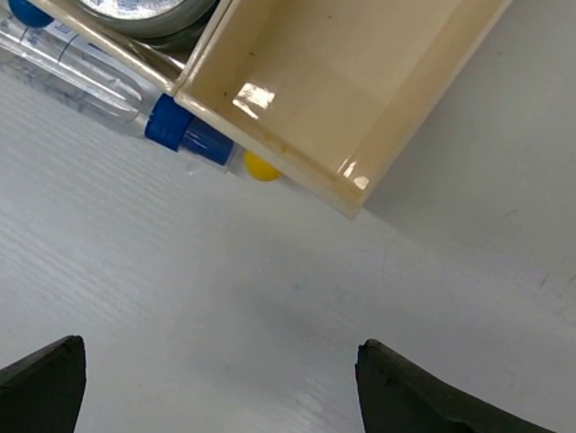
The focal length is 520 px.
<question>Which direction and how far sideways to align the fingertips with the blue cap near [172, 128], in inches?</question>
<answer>0.9 inches to the left.</answer>
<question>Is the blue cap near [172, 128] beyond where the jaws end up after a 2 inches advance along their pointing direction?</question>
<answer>Yes.</answer>
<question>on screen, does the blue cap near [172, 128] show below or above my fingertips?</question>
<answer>Above.</answer>
